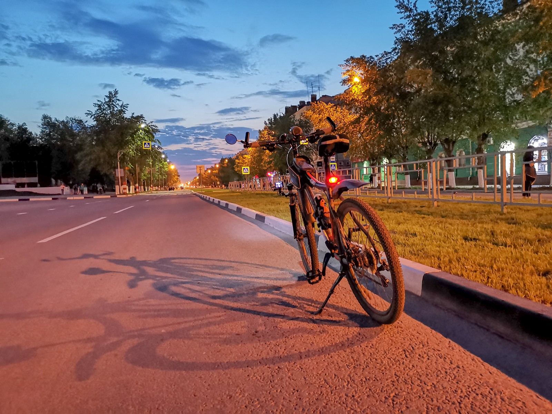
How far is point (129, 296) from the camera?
4129 mm

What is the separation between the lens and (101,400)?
2.19m

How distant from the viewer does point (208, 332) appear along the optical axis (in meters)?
3.09

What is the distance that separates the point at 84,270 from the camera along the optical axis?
5391 mm

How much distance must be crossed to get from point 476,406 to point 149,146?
187 feet

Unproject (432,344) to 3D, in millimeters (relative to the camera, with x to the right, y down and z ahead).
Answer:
(1034, 909, 2777)

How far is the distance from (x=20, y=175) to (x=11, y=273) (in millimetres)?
72104

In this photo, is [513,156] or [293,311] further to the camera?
[513,156]

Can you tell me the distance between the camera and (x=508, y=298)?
2.97 m

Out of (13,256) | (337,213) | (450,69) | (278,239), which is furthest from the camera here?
(450,69)

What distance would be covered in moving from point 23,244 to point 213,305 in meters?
5.74

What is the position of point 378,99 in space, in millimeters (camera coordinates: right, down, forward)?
(5770, -6081, 23641)

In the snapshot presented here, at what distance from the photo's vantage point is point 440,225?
7.53 m

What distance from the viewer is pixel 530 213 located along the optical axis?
8516 mm

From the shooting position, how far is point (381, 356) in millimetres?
2590

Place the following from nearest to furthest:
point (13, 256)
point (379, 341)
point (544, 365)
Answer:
point (544, 365), point (379, 341), point (13, 256)

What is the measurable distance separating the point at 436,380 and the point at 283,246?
15.7 ft

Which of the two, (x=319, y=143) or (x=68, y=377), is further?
(x=319, y=143)

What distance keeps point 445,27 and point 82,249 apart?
2072 centimetres

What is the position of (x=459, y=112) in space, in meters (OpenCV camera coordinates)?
(9.05, -4.66, 20.72)

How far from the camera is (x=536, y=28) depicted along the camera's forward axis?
15.1m

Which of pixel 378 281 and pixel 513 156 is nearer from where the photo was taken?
pixel 378 281

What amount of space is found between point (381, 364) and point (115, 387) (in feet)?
5.00
